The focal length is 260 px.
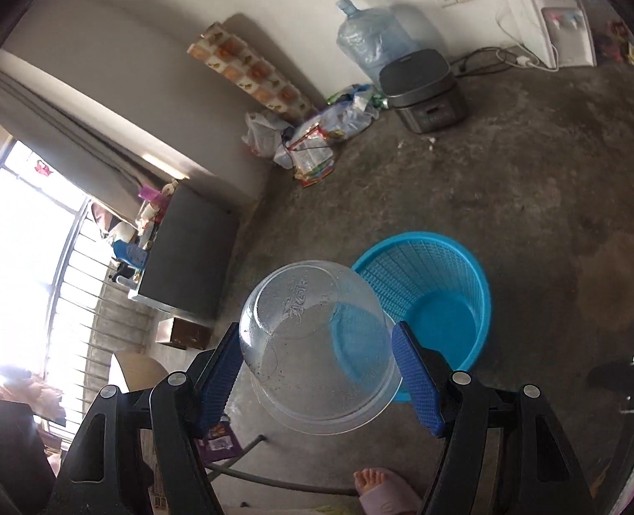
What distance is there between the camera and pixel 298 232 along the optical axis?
37.30 inches

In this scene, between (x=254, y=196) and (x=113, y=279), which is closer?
(x=254, y=196)

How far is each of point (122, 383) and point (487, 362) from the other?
72.3 centimetres

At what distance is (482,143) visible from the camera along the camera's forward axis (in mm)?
565

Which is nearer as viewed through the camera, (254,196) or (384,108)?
(384,108)

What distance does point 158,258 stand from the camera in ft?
3.17

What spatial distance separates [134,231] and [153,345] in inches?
40.64

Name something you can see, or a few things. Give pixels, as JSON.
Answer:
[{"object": "clear plastic bowl", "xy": [315, 348]}]

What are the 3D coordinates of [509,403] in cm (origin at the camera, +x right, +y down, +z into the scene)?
(6.6, 5.0, 5.9)

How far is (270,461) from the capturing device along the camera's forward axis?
603 mm

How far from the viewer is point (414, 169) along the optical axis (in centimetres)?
69.9

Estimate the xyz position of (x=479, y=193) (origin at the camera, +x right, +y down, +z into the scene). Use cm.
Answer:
(39.8, -16.2, 53.2)

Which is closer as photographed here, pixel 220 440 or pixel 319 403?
pixel 319 403

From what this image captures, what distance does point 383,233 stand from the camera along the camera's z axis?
2.263 feet

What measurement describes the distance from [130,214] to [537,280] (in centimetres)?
167.2

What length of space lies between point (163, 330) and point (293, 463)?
0.92 metres

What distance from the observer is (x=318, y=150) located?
39.19 inches

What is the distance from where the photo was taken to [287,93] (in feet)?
3.64
